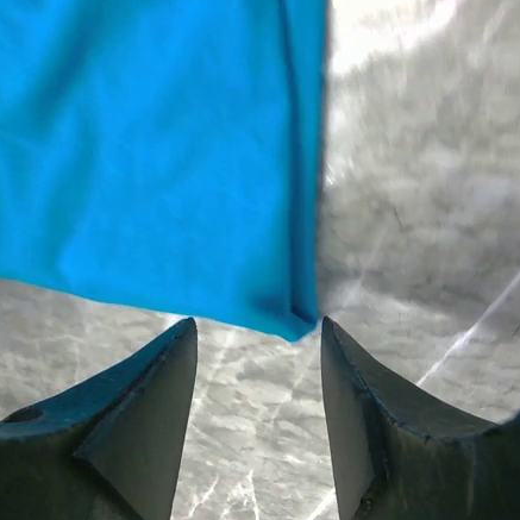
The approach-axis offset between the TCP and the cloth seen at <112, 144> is 6.5cm.
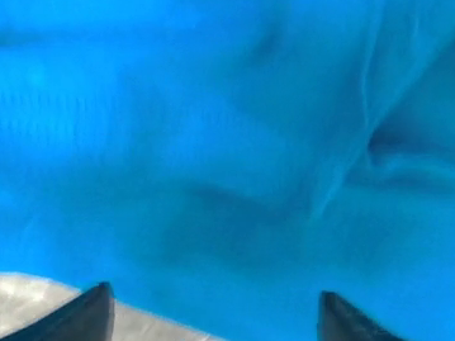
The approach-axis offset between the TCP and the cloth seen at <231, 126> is 4.3cm.
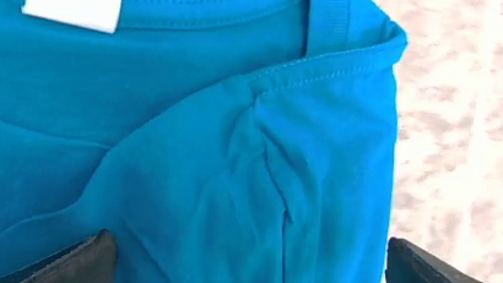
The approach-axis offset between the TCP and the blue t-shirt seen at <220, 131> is 3.6cm.
